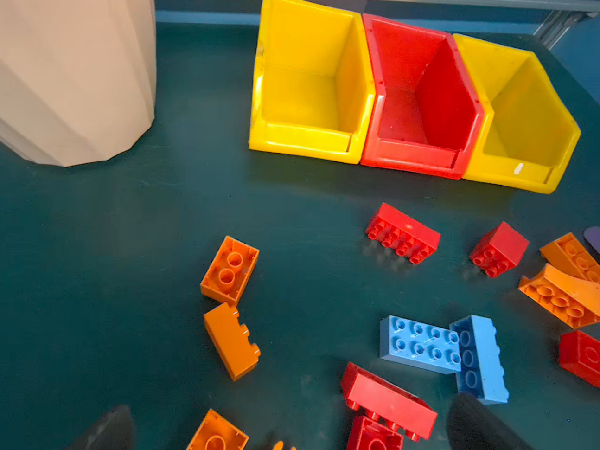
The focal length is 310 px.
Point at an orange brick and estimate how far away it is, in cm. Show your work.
Position in the image: (227, 275)
Edge pixels: (212, 263), (247, 280)
Size in the image = sqrt((247 - 212)**2 + (280 - 263)**2) = 39 px
Real size ~ 3.4 cm
Distance from the camera = focal length * real size / size in the image = 310 * 3.4 / 39 = 27.0 cm
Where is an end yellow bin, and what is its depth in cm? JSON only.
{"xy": [313, 80], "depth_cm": 41.8}
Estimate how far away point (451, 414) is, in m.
0.091
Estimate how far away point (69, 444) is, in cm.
20.8
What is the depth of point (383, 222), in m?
0.305
